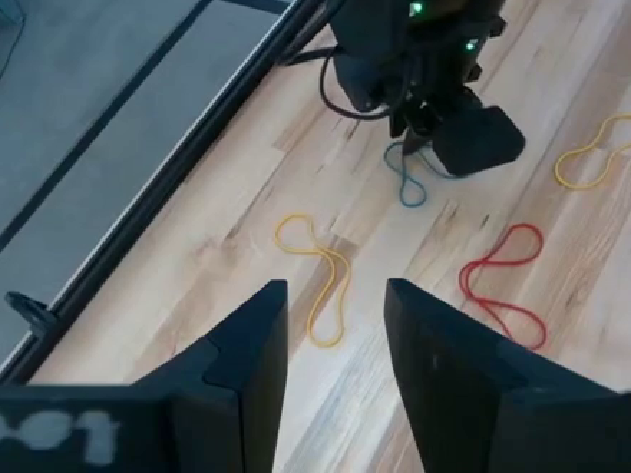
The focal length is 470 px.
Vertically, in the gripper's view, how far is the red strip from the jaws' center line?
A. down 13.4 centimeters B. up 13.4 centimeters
A

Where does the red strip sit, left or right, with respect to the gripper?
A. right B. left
A

